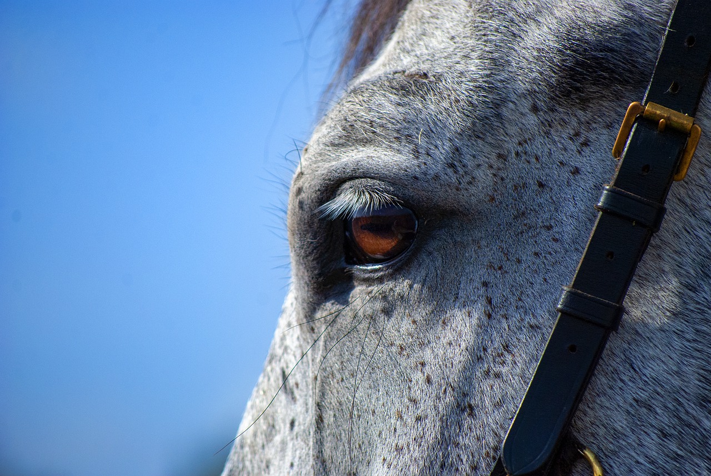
How wide do my fingers need to spread to hold the brass buckle located at [662, 124]? Round it.
3 cm
Quick question, how long is the leather keeper loop located at [631, 208]? Round it.
3 cm
Please tell me the depth of the leather keeper loop located at [631, 208] as seen from the camera. Round it.
32 cm
How far into the scene is the brass buckle located at [662, 124], counting from the camera? Round it.
32 cm
